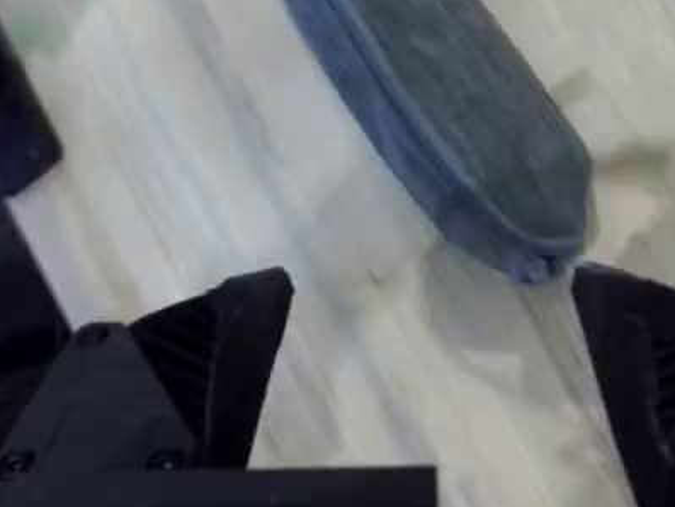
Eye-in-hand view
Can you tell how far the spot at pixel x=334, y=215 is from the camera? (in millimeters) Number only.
387

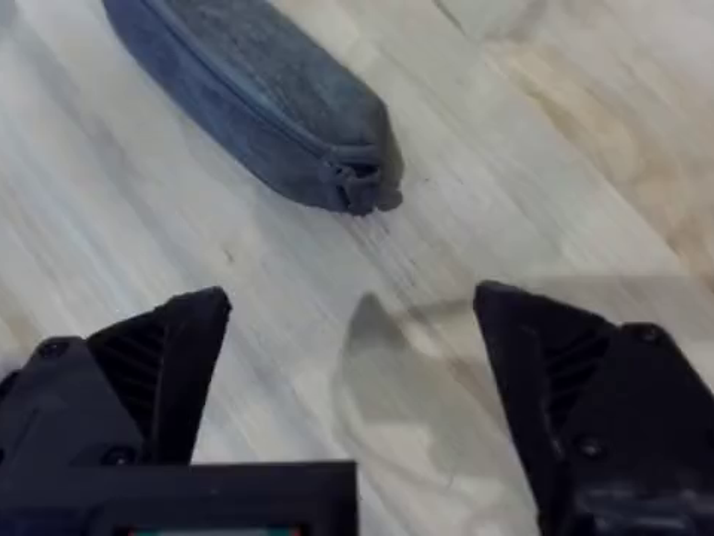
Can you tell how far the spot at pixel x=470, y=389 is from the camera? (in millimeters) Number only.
330

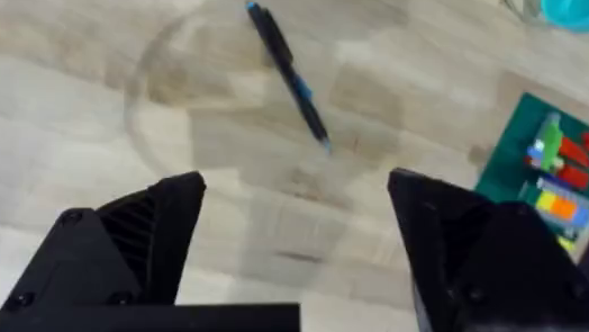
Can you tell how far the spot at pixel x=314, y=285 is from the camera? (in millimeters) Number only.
424

